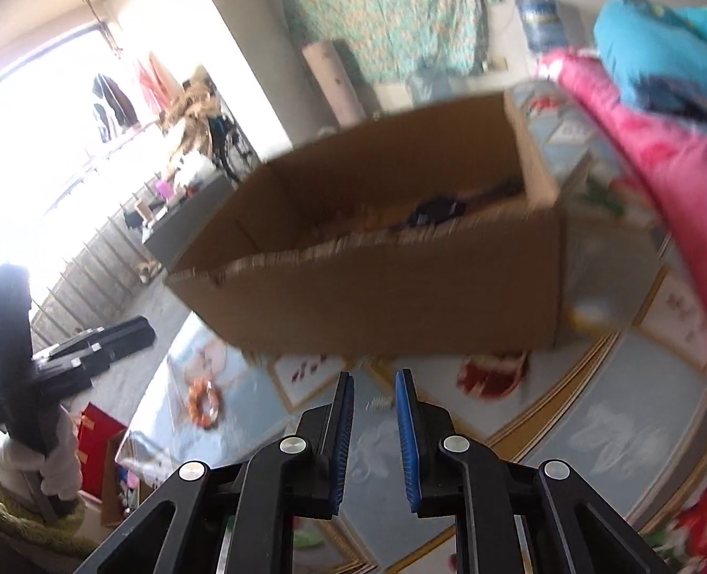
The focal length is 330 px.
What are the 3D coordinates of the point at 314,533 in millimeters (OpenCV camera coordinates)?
(-25, 139, 146)

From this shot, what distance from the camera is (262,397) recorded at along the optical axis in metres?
0.237

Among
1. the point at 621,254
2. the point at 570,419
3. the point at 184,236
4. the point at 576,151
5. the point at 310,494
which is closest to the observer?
the point at 310,494

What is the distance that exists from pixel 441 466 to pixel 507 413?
107mm

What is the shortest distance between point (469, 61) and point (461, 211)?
1.973 m

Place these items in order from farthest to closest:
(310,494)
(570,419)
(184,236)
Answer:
(184,236), (570,419), (310,494)

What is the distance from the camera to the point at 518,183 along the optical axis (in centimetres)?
27.6

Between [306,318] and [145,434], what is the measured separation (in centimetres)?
23.2

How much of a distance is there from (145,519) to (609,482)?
179mm

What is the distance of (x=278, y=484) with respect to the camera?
0.206 ft

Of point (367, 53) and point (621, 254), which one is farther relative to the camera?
point (367, 53)

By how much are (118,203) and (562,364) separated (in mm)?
2689

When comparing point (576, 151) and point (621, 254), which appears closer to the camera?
point (621, 254)

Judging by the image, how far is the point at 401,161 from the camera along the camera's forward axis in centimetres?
31.8

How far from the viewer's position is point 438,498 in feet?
0.200

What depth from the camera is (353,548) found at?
0.133 meters

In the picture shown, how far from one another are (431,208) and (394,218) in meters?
0.050

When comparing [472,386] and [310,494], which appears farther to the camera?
[472,386]

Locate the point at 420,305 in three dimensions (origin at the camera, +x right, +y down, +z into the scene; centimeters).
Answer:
(3.4, 0.9, 16.6)

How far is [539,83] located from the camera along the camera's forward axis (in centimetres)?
45.8

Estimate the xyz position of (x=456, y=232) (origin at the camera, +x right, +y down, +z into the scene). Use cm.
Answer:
(4.1, -2.2, 12.4)

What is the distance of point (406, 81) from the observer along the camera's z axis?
1.784m

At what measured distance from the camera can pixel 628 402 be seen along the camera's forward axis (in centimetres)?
11.6
